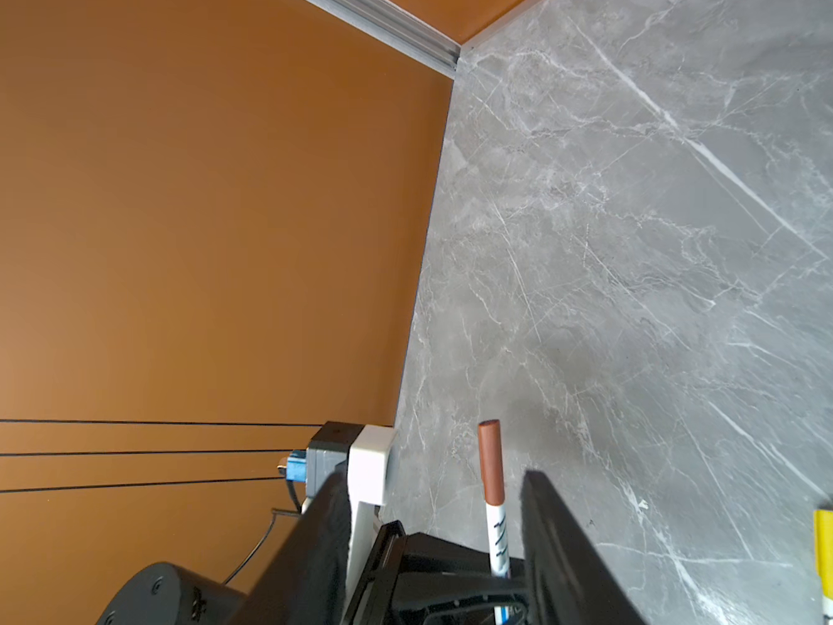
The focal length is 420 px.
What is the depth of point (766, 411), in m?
0.271
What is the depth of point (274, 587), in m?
0.063
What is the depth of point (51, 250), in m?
0.495
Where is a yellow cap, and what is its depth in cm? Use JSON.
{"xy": [827, 521], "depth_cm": 23.1}
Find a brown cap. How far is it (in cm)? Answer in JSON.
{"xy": [488, 429], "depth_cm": 21.9}
